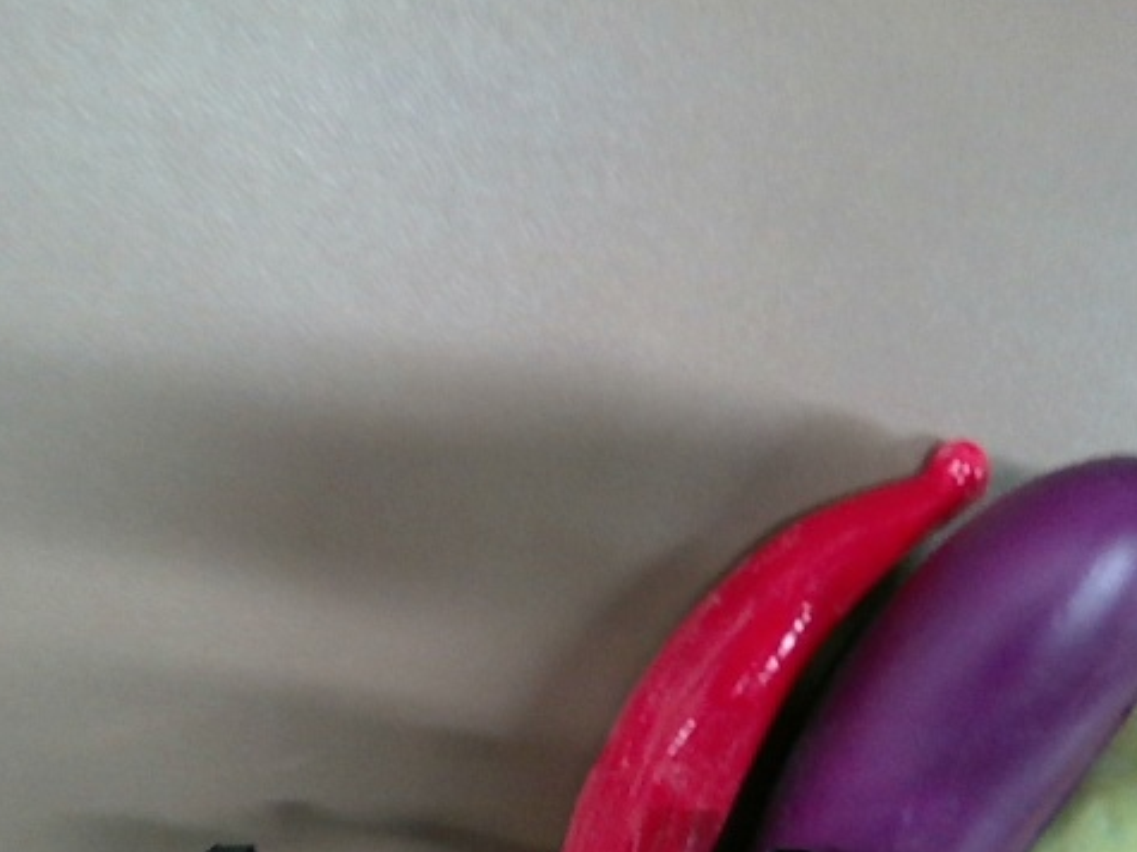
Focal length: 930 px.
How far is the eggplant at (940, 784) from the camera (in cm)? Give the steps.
True size ≈ 3.9 cm
Edges: (821, 704), (1030, 844)
Size in pixels = √((1030 - 821)² + (844 - 704)²) = 252 px
Distance = focal length × true size / size in pixels = 930 × 3.9 / 252 = 14.4 cm
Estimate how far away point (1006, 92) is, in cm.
15.1
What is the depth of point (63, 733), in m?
0.15
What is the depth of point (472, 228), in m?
0.14
